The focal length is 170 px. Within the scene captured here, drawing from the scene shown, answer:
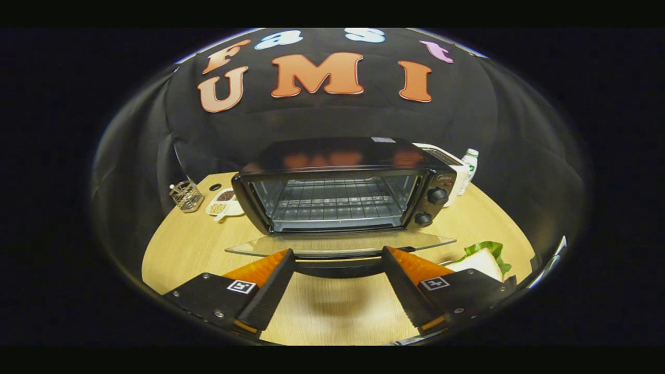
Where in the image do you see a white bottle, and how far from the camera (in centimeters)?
(472,164), 40.8 centimeters

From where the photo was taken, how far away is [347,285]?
0.27m

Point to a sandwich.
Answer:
[480,259]

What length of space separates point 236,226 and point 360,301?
1.209 ft

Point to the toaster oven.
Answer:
(342, 184)

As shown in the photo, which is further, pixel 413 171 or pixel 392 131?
pixel 392 131

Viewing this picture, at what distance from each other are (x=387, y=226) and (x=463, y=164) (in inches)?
11.53

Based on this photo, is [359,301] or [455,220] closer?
[359,301]

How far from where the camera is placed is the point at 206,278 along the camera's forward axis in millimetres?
69

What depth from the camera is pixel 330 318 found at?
207 millimetres

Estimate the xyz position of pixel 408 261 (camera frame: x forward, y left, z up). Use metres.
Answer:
(0.115, -0.056, -0.060)

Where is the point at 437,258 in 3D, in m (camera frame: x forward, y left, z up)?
(0.297, -0.218, -0.162)

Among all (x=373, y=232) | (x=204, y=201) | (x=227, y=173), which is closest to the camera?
(x=373, y=232)

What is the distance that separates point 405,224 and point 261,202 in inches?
11.65

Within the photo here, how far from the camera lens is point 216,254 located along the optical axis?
1.021 ft

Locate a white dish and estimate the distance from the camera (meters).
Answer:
[219,206], 0.459 meters

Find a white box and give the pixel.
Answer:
[448, 161]

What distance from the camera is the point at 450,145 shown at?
756 millimetres

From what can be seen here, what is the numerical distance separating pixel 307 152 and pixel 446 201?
0.939 ft

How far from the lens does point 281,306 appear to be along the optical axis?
8.76 inches

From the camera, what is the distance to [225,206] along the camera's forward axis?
46.1cm

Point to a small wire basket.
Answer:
(185,196)

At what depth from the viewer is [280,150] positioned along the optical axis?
34.7 centimetres
